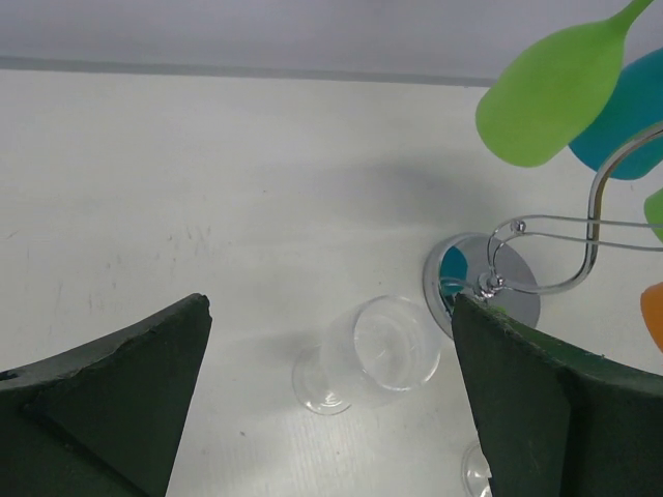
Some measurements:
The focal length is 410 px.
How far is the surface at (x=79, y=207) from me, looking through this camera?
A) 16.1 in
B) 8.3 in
A) 16.1 in
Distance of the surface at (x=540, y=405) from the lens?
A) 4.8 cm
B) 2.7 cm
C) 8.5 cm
C) 8.5 cm
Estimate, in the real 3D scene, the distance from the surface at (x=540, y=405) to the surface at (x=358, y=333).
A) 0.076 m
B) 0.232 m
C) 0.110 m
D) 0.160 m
D) 0.160 m
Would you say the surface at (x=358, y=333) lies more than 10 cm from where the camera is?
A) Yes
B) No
A) Yes
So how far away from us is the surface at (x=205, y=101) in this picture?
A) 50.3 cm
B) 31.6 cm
A) 50.3 cm
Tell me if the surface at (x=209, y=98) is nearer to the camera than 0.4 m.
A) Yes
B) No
B) No
